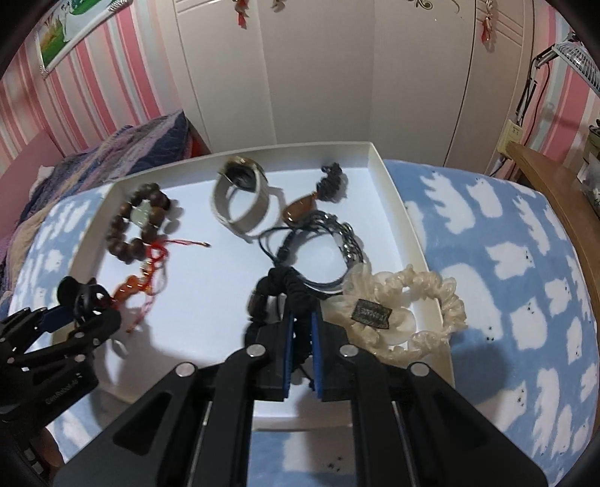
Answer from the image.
Of the two, the surface at x=377, y=57 and the surface at x=165, y=368, the one nearest the camera is the surface at x=165, y=368.
Of the two, the surface at x=176, y=67 and the black ruched fabric scrunchie at x=275, y=291, the one nearest the camera is the black ruched fabric scrunchie at x=275, y=291.
Of the two, the surface at x=135, y=107 and the surface at x=133, y=225, the one nearest the camera is the surface at x=133, y=225.
Of the two, the surface at x=135, y=319 and the surface at x=208, y=160, the one nearest the camera is the surface at x=135, y=319.
The distance from the black ruched fabric scrunchie at x=275, y=291 to the surface at x=208, y=160 is 6.9 inches.
The straight-line distance between the surface at x=133, y=225 and the surface at x=165, y=368 is 6.7 inches.
